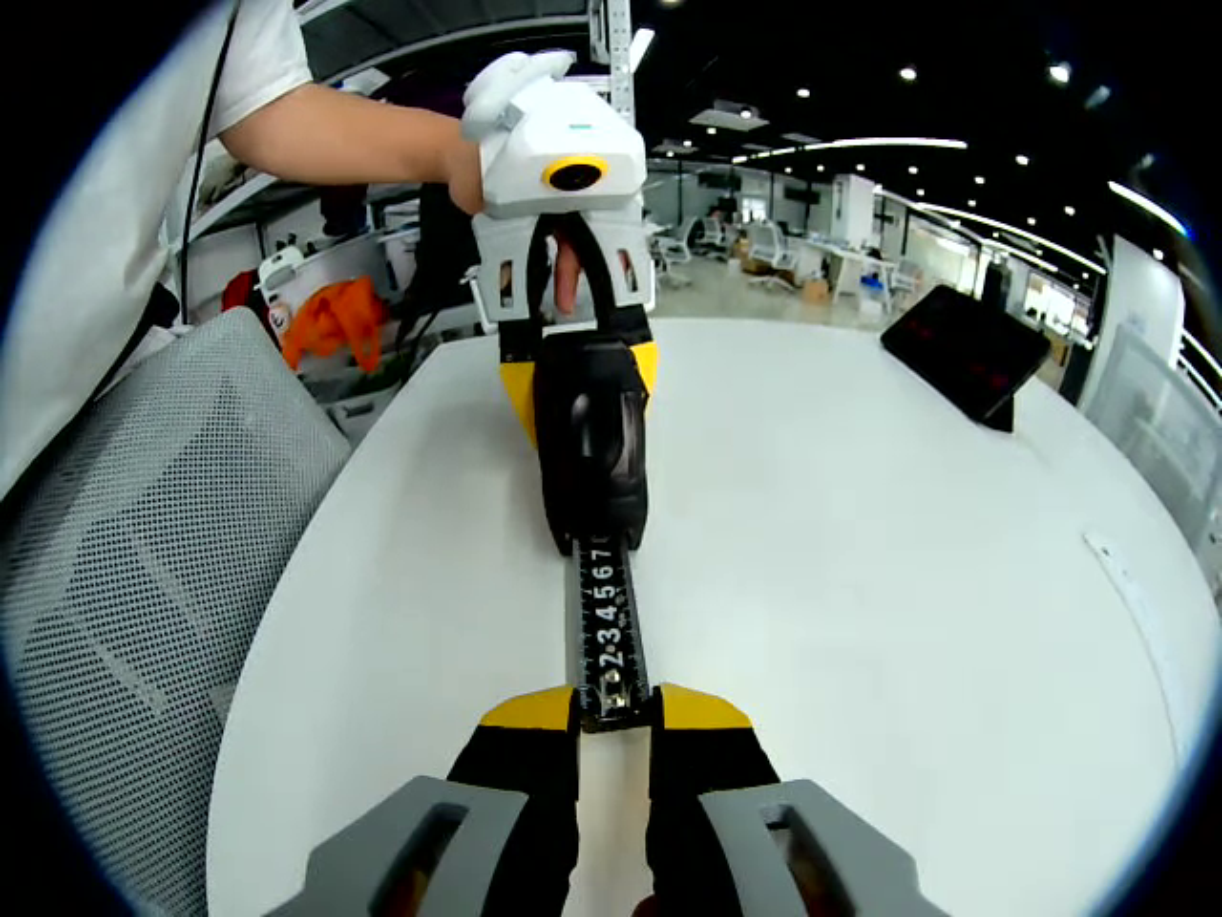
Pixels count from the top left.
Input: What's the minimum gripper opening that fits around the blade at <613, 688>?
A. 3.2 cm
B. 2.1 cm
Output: B
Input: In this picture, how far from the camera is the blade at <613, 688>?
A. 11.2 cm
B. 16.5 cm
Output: A
